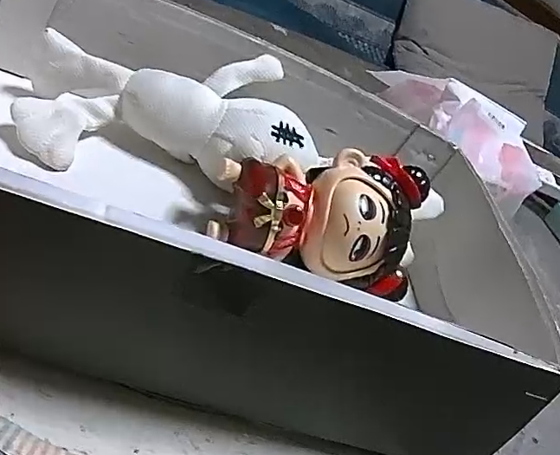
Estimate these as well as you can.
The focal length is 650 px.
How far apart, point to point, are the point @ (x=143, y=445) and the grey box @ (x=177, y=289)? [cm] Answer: 5.9cm
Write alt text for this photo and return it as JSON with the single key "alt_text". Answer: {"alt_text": "A dark-haired doll figure dressed in red lying next to a white plush toy inside an open grey box"}
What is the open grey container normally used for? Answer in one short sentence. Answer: It is used for storing or carrying things.
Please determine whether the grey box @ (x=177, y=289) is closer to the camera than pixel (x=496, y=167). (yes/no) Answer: yes
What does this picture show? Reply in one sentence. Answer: A glossy doll figure in a red outfit and a white stuffed toy lie side by side in an open grey box, with a pink and white plastic package behind it.
